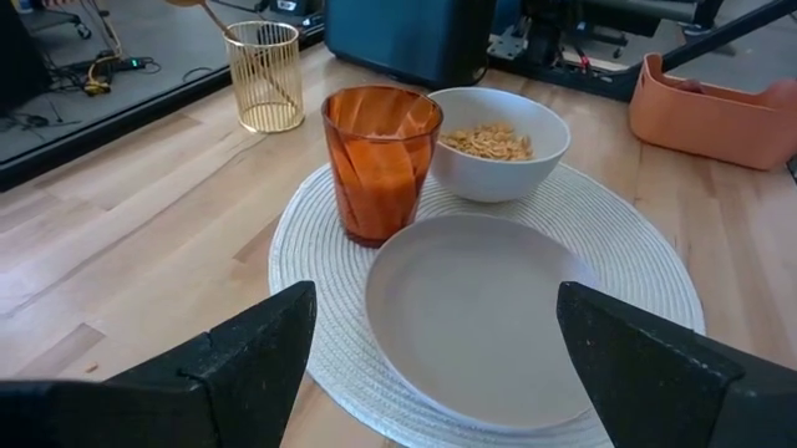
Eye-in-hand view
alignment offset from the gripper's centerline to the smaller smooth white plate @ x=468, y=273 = 0.043m right, 0.092m down
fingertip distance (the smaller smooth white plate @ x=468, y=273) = 0.224m
